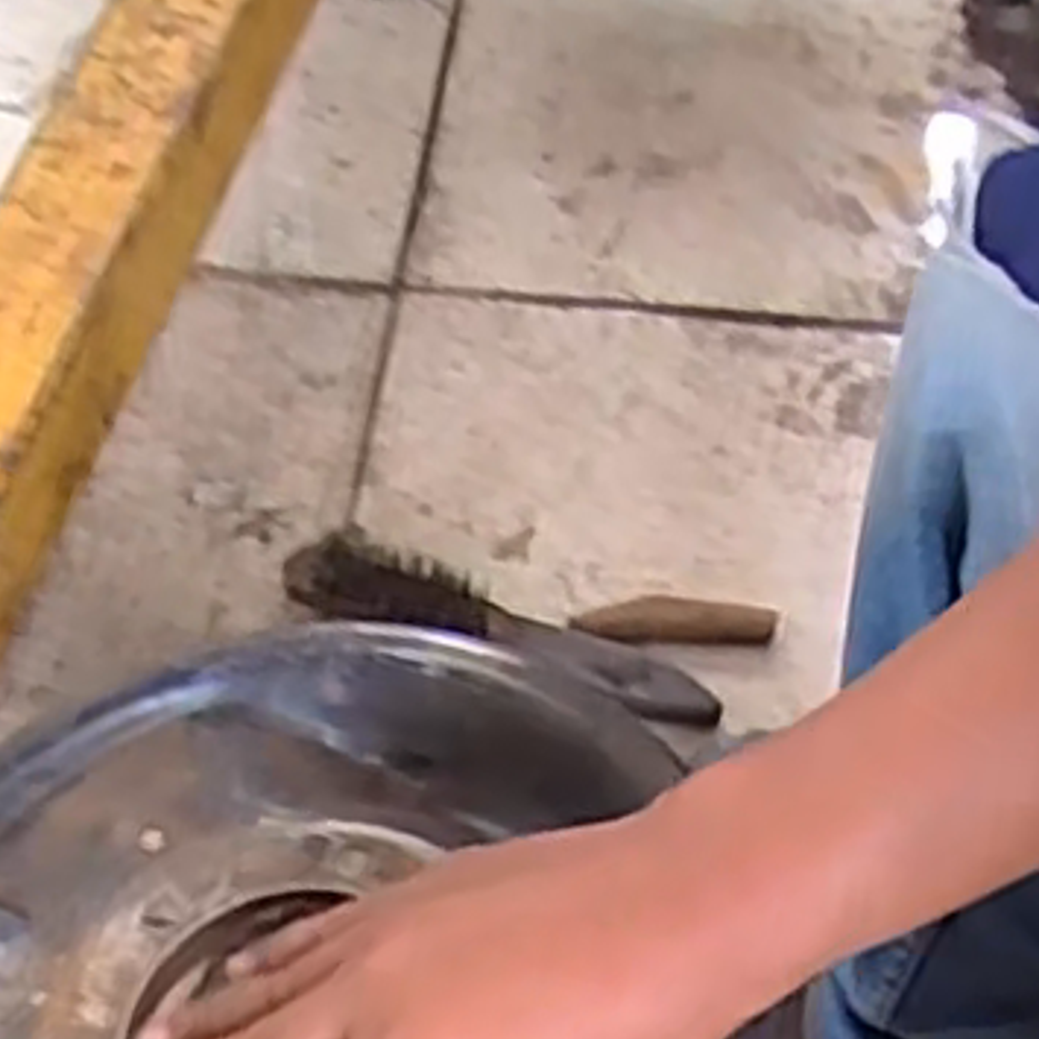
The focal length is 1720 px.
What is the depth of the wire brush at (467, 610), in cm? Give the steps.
Opposite edges: (282, 564), (719, 701)
Actual size across the view: about 23.6 cm
Apparent size = sqrt((719 - 282)^2 + (701 - 564)^2) = 458 px
Depth = focal length * actual size / apparent size = 1720 * 23.6 / 458 = 88.6 cm
